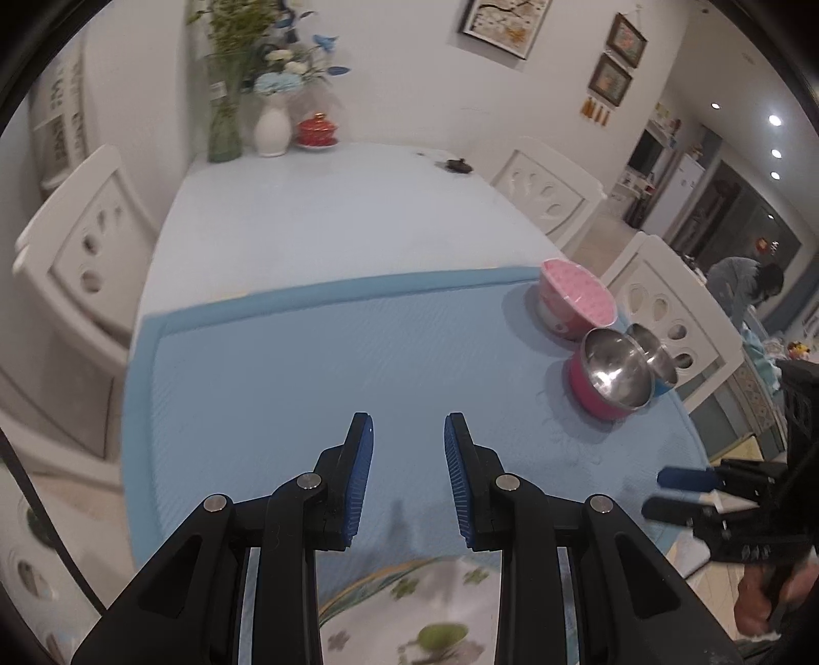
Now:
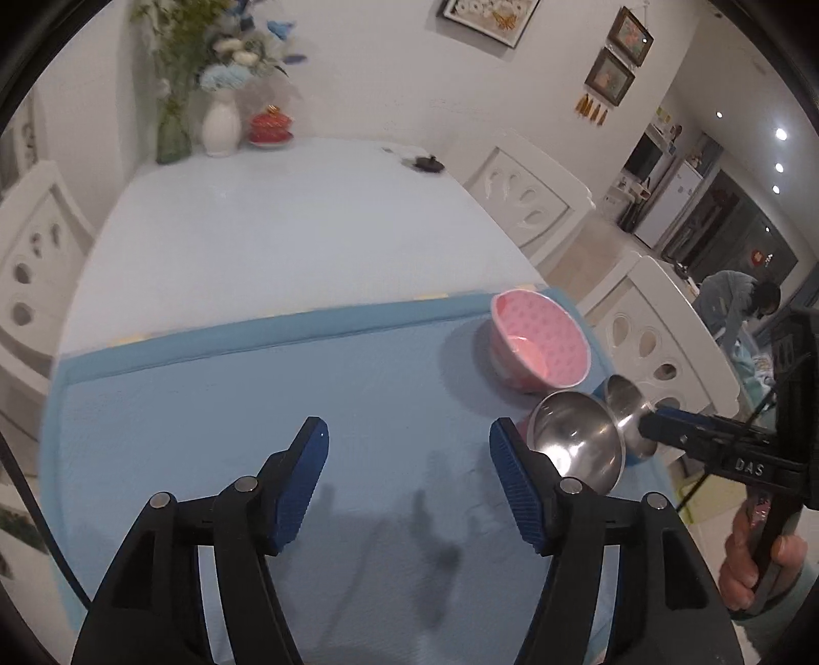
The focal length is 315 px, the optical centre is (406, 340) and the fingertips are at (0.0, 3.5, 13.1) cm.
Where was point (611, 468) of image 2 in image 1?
[644, 390]
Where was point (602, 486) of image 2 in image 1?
[640, 399]
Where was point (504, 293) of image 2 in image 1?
[547, 260]
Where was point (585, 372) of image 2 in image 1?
[614, 318]
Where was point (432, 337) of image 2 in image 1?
[491, 296]
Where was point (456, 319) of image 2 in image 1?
[507, 284]
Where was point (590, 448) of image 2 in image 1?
[626, 373]
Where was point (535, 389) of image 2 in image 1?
[578, 332]
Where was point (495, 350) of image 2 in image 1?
[546, 302]
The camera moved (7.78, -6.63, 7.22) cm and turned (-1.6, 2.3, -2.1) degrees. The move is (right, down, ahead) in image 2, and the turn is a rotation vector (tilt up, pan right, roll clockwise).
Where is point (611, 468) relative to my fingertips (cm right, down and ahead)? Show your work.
Same point in image 1: (644, 390)
Lens distortion: too large to triangulate
Depth ≈ 23.7 cm
Right of the camera ≈ 19.8 cm
Down from the camera ≈ 12.3 cm
Offset = (right, down, depth) − fingertips = (19.8, 12.3, 23.7) − (0.0, 3.5, 13.1) = (19.8, 8.8, 10.6) cm
Would closing now pinch that exact spot? no
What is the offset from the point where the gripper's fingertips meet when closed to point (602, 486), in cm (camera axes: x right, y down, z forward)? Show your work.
Same point in image 1: (640, 399)
Lens distortion: too large to triangulate
Depth ≈ 22.8 cm
Right of the camera ≈ 18.3 cm
Down from the camera ≈ 13.5 cm
Offset = (right, down, depth) − fingertips = (18.3, 13.5, 22.8) − (0.0, 3.5, 13.1) = (18.3, 10.0, 9.7) cm
Would closing now pinch that exact spot? no
